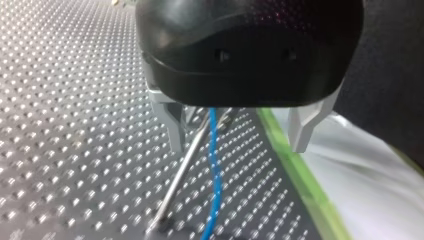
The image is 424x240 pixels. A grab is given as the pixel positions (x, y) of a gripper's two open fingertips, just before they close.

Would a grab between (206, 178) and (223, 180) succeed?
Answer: Yes

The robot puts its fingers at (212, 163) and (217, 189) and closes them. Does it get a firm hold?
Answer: No

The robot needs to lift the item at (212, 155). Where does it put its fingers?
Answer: [[203, 174], [224, 179]]

